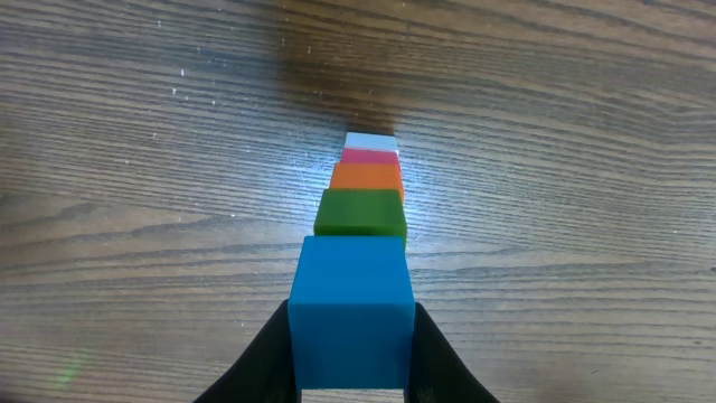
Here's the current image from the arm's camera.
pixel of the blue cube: column 349, row 301
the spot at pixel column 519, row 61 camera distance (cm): 17.9
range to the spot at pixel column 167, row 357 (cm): 26.3
